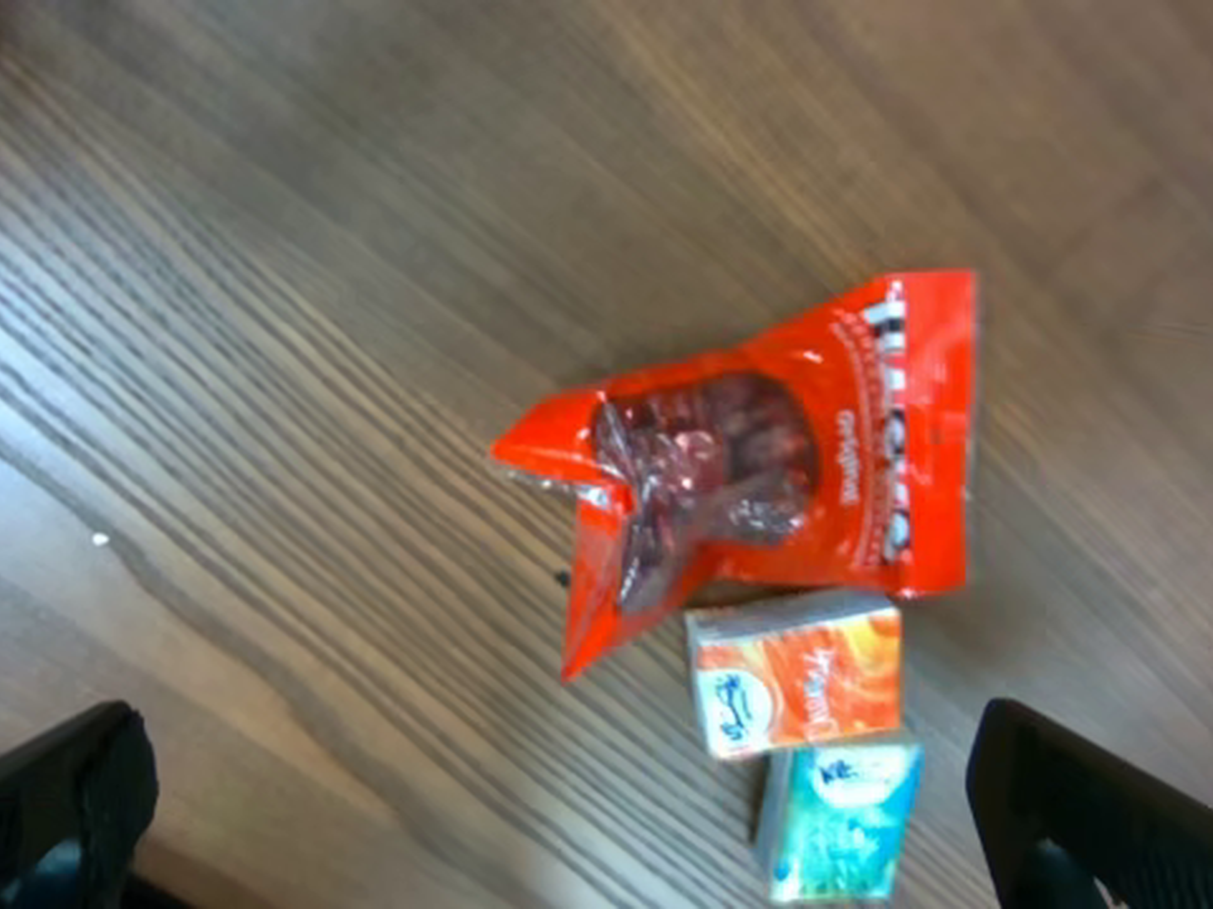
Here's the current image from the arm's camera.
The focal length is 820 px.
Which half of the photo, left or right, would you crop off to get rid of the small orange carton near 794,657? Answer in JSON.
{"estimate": "right"}
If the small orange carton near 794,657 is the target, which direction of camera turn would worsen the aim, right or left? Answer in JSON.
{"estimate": "left"}
